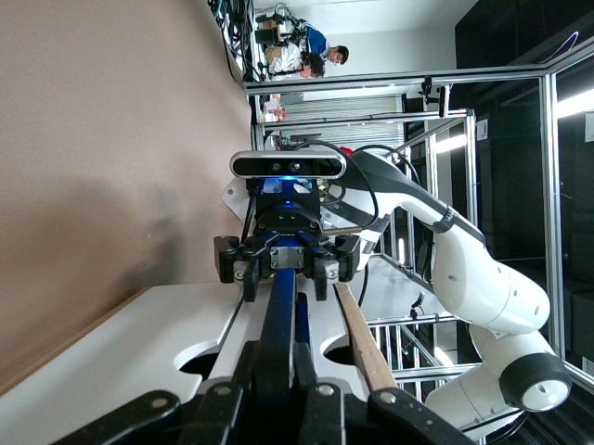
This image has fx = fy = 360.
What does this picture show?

It shows a black gripper in the foreground with a camera-like device above it, a jointed robot arm to the right, metal framing behind, and two people in the background, all seen turned on its side.

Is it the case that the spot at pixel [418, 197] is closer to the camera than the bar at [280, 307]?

No.

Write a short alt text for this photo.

A sideways view from a robot-mounted camera showing a gripper, a jointed arm and a metal frame in a workspace.

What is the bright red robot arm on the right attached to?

The robot arm on the right is not bright red; it is mostly white with dark grey parts.

